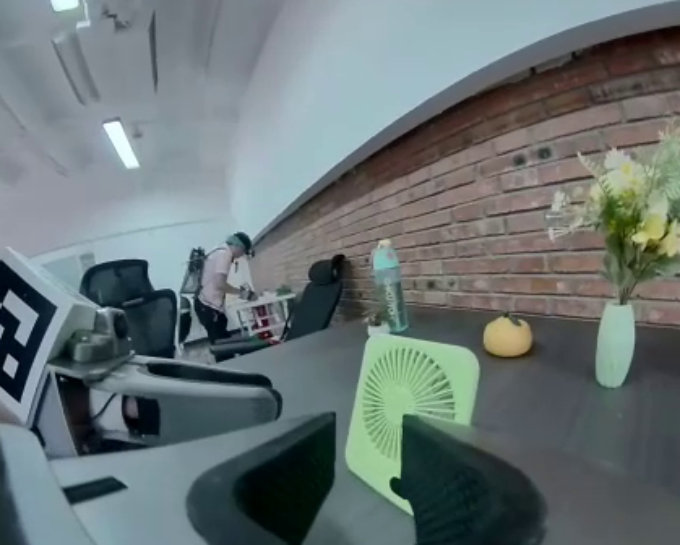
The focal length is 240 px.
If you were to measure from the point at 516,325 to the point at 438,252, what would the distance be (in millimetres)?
490

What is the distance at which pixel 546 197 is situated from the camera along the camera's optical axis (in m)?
0.503

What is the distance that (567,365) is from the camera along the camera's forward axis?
0.984ft

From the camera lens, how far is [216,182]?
409.3 centimetres

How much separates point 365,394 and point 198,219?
4613 millimetres

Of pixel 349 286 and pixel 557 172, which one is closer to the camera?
pixel 557 172

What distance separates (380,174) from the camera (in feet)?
3.452

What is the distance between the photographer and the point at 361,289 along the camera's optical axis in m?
1.332

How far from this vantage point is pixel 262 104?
6.438 ft

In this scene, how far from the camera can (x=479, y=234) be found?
697 mm

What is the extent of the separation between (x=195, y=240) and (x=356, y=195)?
3756mm

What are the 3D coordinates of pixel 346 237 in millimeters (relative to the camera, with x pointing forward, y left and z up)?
(1383, -35, 197)

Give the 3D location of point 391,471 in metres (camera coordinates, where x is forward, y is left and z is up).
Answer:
(0.186, -0.045, -0.189)

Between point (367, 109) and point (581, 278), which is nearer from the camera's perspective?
point (581, 278)

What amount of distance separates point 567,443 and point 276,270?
2.757m

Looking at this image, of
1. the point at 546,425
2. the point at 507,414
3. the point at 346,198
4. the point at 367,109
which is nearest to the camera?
the point at 546,425

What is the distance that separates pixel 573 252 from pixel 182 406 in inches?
30.06

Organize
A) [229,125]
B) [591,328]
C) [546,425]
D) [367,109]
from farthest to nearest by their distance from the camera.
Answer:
[229,125]
[367,109]
[591,328]
[546,425]

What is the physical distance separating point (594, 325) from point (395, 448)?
596 mm

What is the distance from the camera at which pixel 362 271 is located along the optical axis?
1.295 metres

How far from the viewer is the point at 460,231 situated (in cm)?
75.7

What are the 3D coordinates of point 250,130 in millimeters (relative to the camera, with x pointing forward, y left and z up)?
(2377, 946, 1480)
